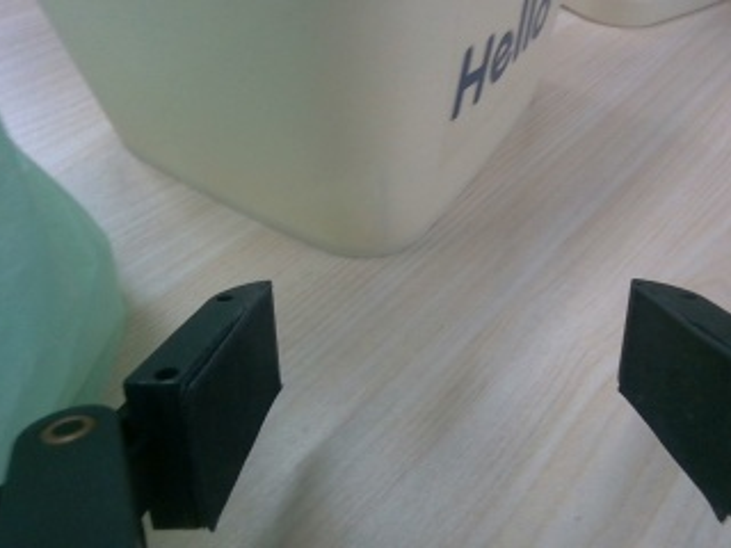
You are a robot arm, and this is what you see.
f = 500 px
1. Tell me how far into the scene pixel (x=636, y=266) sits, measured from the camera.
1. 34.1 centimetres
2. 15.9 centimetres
2.
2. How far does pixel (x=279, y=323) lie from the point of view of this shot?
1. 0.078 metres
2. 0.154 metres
2.
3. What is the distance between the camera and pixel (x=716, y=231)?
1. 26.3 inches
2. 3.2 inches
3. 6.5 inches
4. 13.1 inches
3.
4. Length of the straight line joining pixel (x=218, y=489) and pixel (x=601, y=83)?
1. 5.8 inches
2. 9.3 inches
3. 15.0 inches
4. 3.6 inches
2.
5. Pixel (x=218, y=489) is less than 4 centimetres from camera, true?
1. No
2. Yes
1.
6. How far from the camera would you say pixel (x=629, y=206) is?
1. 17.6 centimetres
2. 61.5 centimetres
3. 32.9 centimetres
1.
